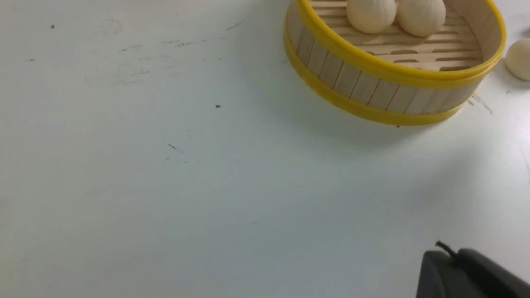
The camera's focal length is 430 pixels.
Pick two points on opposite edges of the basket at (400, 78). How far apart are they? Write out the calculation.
Actual span ≈ 20.0 cm
Edges: (290, 61), (498, 61)
Apparent span = 498 - 290 = 208 px
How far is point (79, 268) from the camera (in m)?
0.292
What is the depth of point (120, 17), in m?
0.437
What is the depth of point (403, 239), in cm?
35.5
